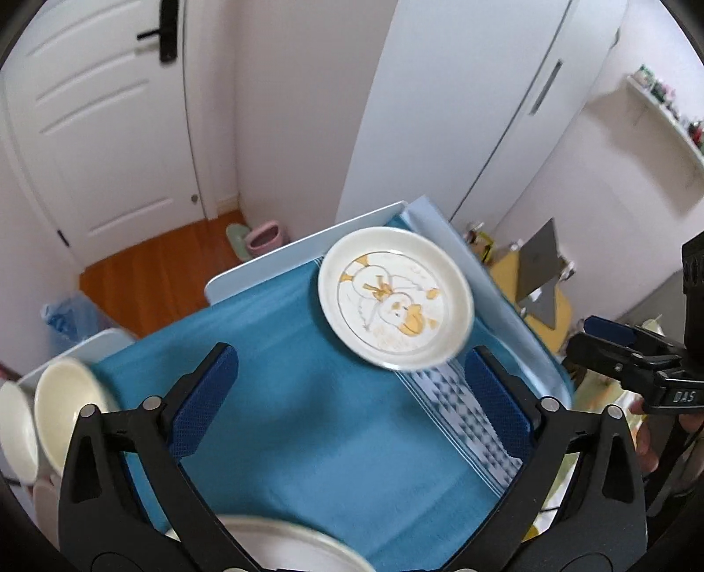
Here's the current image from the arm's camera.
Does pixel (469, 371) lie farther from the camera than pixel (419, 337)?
no

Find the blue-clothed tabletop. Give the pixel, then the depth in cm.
(308, 418), 21.2 cm

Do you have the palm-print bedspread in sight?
no

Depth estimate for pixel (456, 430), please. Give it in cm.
23.0 cm

